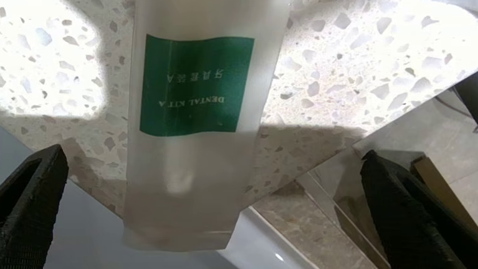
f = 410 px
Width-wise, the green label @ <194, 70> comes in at 28 mm.
